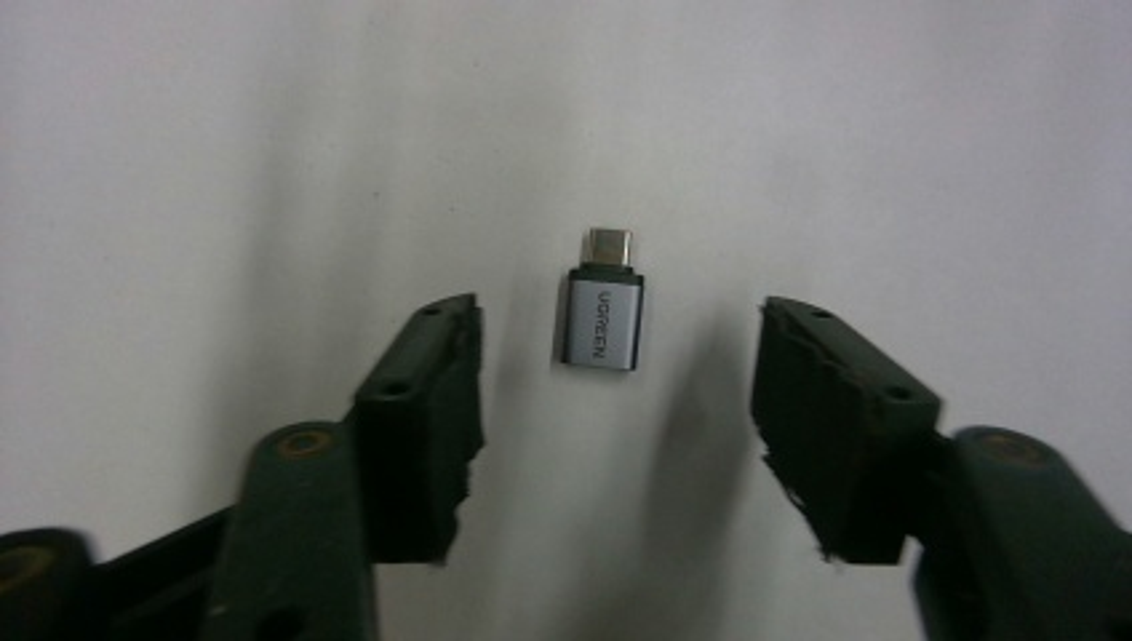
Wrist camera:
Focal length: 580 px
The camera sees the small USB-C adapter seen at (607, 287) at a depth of 0.110 m.
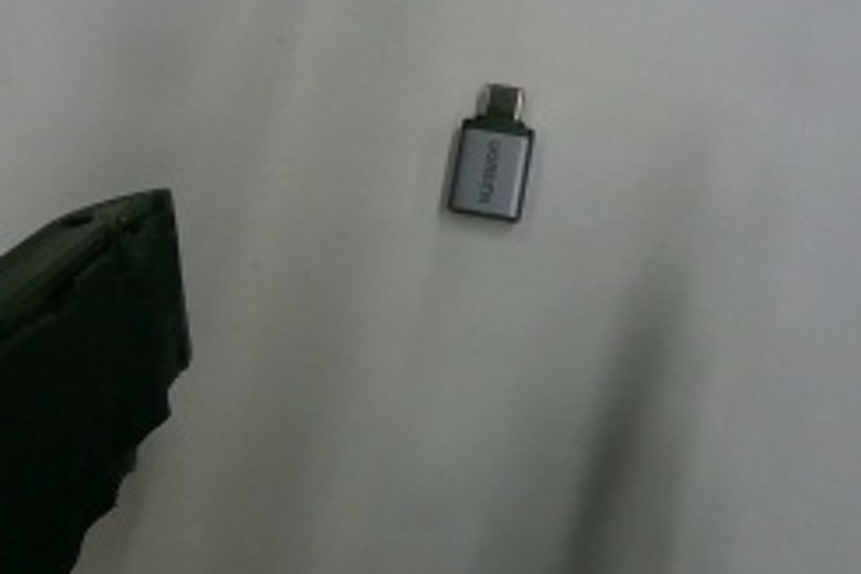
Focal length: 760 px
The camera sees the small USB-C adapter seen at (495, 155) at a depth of 0.149 m.
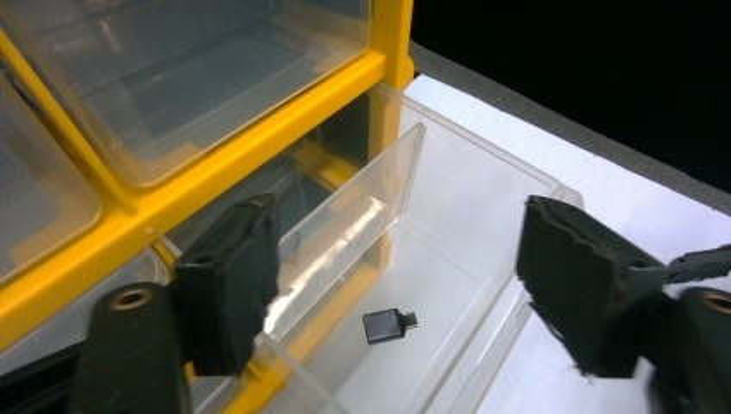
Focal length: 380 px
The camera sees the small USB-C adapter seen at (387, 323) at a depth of 0.187 m.
